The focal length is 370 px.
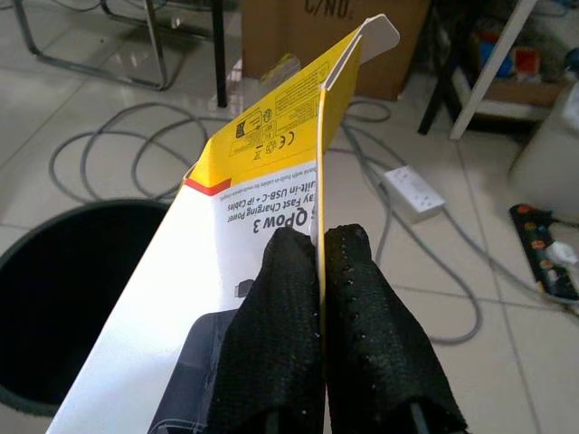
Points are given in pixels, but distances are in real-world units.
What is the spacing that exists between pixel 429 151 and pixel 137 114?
2.630 ft

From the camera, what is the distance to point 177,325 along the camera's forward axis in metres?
0.13

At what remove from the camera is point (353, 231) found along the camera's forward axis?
0.293ft

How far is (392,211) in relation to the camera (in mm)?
854

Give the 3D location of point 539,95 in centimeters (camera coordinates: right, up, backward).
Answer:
(64.8, 30.4, -95.8)

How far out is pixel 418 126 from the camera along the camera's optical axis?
1.07m

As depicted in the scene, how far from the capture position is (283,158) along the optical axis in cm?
14.0

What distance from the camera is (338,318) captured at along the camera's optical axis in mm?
65

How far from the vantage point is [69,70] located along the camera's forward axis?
43.79 inches

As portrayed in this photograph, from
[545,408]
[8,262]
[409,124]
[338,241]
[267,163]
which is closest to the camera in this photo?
[338,241]

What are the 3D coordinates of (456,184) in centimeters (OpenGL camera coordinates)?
(41.7, 6.8, -92.6)

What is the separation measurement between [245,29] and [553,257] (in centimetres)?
96.4

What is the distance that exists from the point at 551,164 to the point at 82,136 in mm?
1119

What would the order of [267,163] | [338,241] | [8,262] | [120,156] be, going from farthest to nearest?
[120,156] > [8,262] > [267,163] > [338,241]

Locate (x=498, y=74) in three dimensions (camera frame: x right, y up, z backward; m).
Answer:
(0.557, 0.368, -0.984)

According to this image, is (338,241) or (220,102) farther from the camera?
(220,102)

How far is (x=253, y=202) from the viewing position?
0.470 ft

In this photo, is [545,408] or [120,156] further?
[120,156]

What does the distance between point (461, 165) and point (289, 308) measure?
1.03 metres

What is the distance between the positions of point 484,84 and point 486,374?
0.68 m

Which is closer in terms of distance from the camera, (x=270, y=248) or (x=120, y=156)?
(x=270, y=248)

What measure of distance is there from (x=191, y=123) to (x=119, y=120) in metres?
0.19

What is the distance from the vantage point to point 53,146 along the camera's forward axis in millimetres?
898
